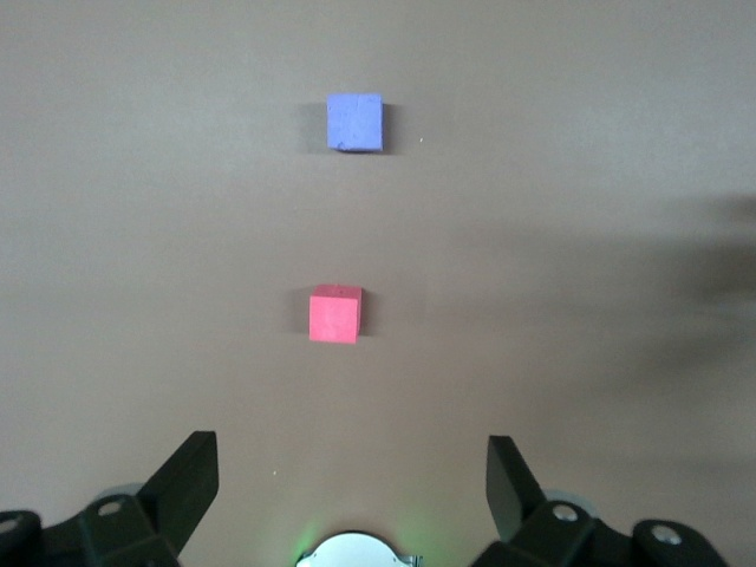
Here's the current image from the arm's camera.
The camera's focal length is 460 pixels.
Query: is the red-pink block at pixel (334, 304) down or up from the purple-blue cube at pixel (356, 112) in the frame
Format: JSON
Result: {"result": "down"}
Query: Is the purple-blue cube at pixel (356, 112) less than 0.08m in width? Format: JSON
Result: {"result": true}
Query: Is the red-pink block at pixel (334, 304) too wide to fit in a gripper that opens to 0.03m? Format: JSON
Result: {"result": true}
